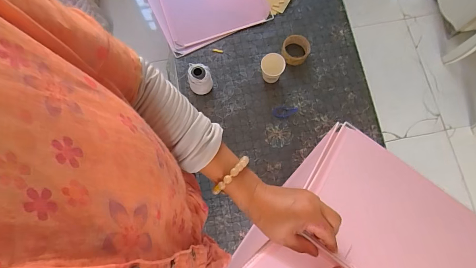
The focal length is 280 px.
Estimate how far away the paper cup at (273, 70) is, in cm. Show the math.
Opposite edges: (272, 52), (272, 83)
Real size ~ 9.6 cm
Size in the image = 83 - 52 = 31 px
Distance from the camera = focal length * real size / size in the image = 280 * 9.6 / 31 = 86.7 cm
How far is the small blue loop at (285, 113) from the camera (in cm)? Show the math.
Opposite edges: (272, 111), (297, 110)
Real size ~ 8.0 cm
Size in the image = sqrt((297 - 272)**2 + (111 - 110)**2) = 25 px
Distance from the camera = focal length * real size / size in the image = 280 * 8.0 / 25 = 89.6 cm
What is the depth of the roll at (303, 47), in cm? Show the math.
Opposite edges: (294, 34), (294, 66)
Real size ~ 10.3 cm
Size in the image = 66 - 34 = 32 px
Distance from the camera = focal length * real size / size in the image = 280 * 10.3 / 32 = 90.1 cm
